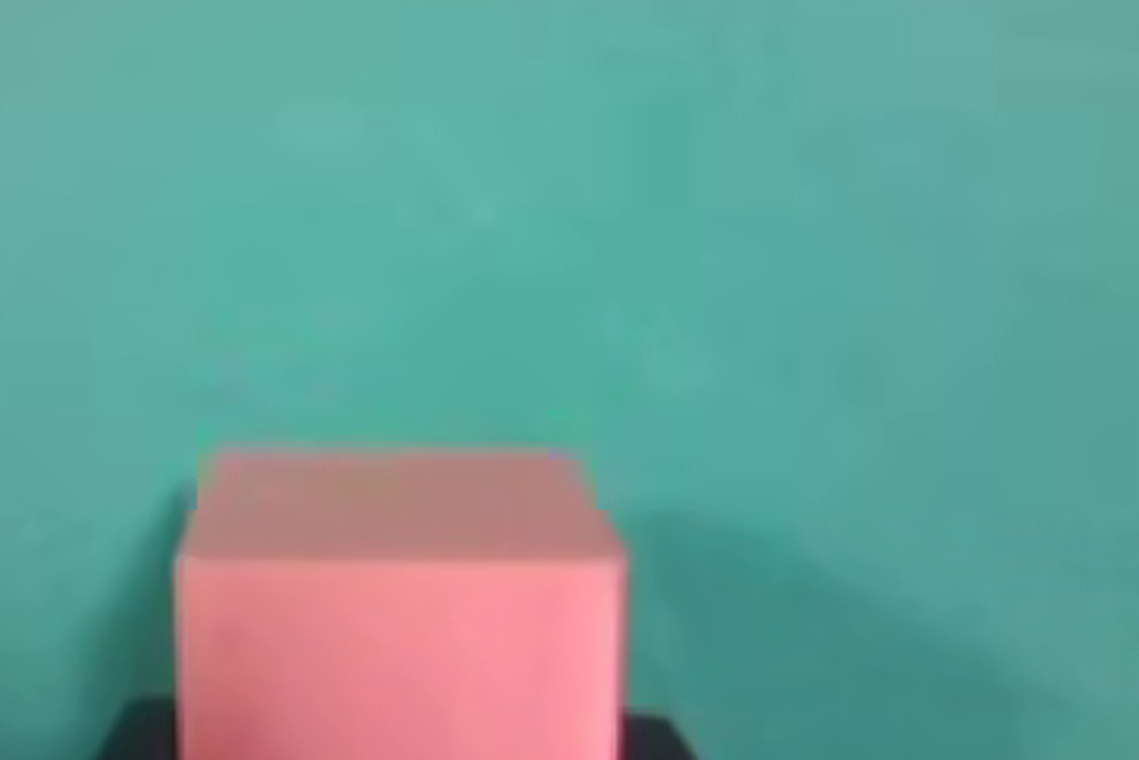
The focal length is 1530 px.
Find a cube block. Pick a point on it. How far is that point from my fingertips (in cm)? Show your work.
Where the fingertips would meet: at (389, 724), depth ≈ 12.1 cm
Cube block: at (402, 617), depth ≈ 11.0 cm
Forward = object depth − fingertip depth = 11.0 − 12.1 = -1.1 cm
Right of the fingertips ≈ 0.1 cm
Down from the fingertips ≈ -1.0 cm
Straight-line distance = √(forward² + right² + down²) = √((-1.1)² + 0.1² + (-1.0)²) = 1.5 cm
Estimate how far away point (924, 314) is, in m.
0.14
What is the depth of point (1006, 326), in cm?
14.6
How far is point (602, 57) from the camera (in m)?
0.14
